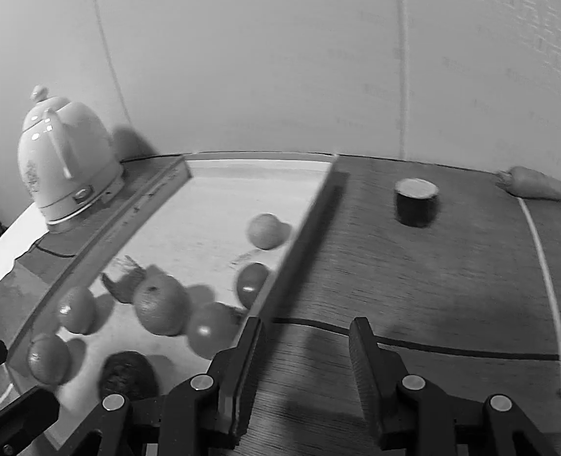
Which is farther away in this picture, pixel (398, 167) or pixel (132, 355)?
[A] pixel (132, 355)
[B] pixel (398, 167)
B
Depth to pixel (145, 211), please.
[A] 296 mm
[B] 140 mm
A
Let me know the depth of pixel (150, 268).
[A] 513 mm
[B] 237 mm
B
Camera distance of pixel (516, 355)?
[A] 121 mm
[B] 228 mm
A
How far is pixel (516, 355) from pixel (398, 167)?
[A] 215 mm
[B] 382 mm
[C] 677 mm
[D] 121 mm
A
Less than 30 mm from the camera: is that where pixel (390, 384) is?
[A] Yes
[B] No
B
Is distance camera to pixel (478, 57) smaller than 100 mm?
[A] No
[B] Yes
A
